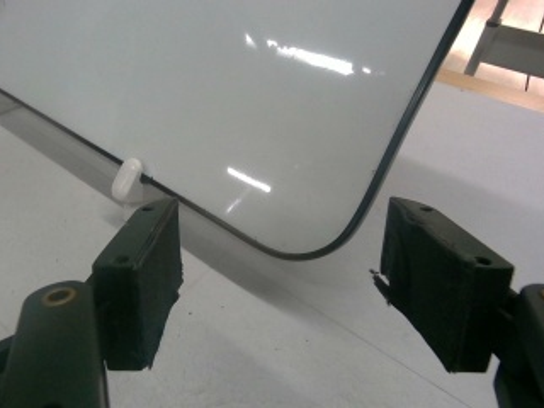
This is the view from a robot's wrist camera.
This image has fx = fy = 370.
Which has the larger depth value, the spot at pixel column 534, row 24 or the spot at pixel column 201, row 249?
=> the spot at pixel column 534, row 24
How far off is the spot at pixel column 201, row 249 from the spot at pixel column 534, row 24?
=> 208.3 centimetres
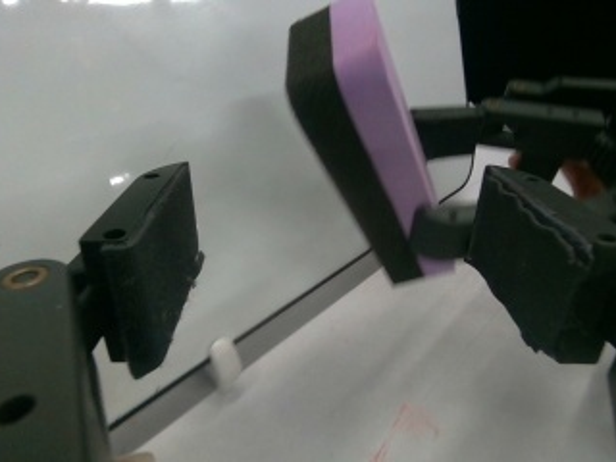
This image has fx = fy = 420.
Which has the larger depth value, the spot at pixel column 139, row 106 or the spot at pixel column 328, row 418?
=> the spot at pixel column 328, row 418
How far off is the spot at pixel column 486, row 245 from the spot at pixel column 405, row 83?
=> 21.4 centimetres
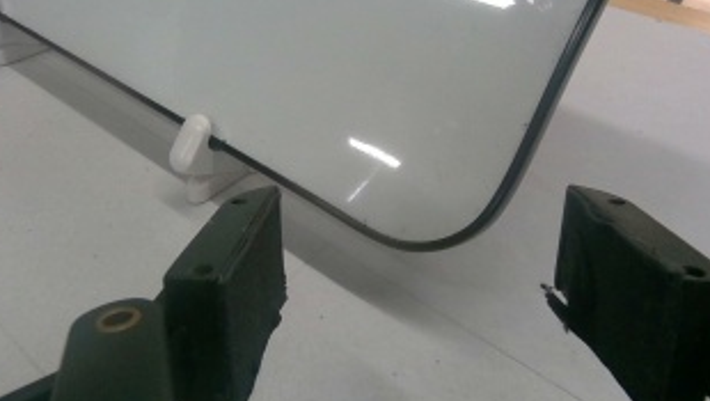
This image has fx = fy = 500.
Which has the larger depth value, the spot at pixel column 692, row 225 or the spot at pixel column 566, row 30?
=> the spot at pixel column 692, row 225
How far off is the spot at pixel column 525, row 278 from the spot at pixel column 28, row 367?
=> 16.3 centimetres
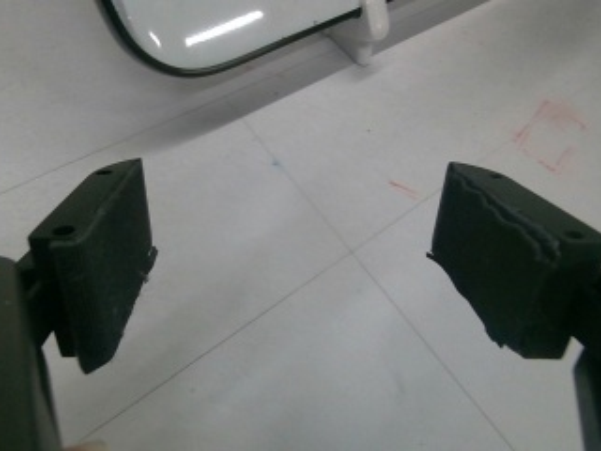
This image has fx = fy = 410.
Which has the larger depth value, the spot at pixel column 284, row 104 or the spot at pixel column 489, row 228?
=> the spot at pixel column 284, row 104
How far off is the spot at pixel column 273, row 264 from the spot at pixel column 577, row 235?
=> 9.8 centimetres
